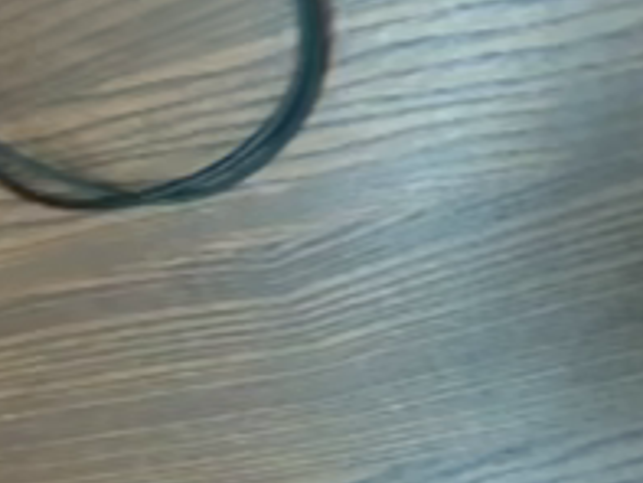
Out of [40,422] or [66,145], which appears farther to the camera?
[40,422]

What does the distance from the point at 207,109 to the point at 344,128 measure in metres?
0.052

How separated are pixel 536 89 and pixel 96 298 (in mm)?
186

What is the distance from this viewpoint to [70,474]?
43.5 centimetres

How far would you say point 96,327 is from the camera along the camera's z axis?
0.419 metres

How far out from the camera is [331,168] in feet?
1.251

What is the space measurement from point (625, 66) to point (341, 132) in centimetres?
10.1

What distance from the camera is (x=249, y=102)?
1.260 feet

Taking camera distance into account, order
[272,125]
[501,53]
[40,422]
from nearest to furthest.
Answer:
[501,53] → [272,125] → [40,422]

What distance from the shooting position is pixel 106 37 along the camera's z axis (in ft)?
1.290

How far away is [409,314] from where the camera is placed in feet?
1.264

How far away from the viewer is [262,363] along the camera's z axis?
40.4 cm

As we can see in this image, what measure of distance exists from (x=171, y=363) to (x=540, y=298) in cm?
14.2

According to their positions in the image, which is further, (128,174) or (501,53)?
(128,174)

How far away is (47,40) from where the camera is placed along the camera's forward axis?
400mm

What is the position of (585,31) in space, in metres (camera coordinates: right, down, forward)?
(0.089, -0.071, 0.349)

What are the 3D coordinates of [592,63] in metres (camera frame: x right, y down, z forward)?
(0.091, -0.060, 0.351)

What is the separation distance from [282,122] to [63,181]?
0.091 metres

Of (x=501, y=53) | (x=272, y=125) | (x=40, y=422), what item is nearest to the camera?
(x=501, y=53)

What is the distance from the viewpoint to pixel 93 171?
0.405 metres

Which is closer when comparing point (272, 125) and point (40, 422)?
point (272, 125)

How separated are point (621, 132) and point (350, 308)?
4.53 inches

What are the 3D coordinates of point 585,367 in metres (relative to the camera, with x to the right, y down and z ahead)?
(0.092, 0.043, 0.373)
